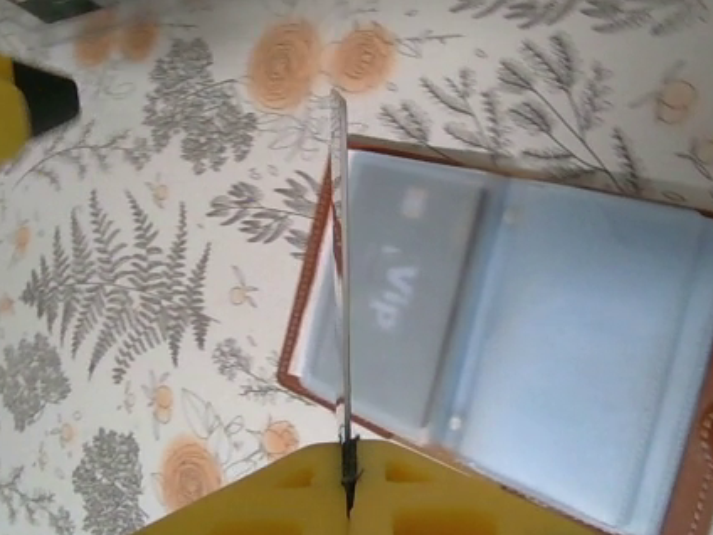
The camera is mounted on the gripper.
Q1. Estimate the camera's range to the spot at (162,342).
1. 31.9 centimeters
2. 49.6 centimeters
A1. 1

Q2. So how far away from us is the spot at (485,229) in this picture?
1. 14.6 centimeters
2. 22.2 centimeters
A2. 2

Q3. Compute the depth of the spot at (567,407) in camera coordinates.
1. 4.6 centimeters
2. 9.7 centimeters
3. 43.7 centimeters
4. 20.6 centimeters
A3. 4

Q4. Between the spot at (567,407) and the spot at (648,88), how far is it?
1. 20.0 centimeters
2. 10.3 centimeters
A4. 2

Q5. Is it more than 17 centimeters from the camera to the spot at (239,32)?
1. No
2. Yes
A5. 2

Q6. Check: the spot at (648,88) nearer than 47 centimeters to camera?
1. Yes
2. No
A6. 1

